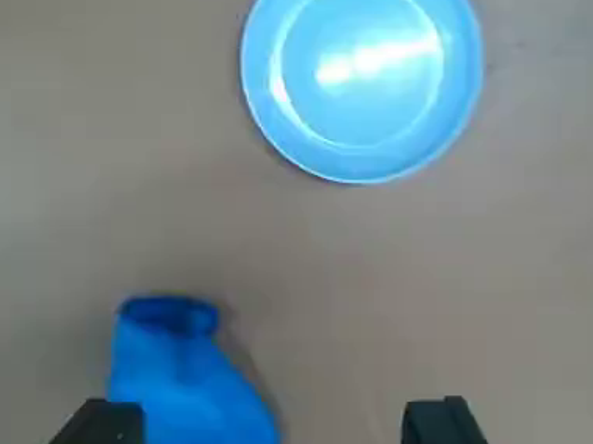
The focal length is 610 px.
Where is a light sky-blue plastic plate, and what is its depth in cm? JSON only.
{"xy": [362, 58], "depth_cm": 51.6}
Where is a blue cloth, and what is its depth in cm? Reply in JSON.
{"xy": [208, 424], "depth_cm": 54.0}
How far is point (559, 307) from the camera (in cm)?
56.3
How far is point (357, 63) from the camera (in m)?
0.516
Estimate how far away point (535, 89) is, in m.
0.529
